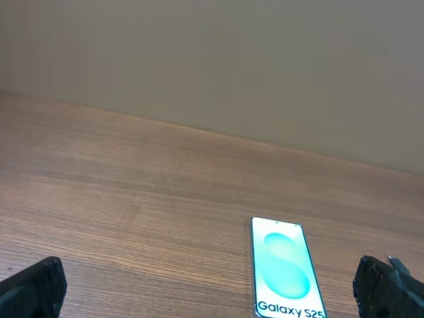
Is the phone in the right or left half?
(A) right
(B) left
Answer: (A) right
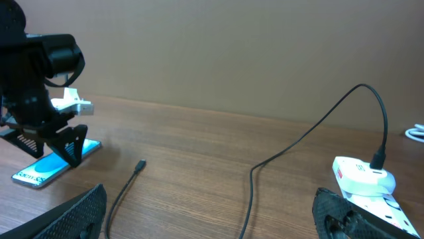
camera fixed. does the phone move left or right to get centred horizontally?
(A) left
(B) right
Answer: (B) right
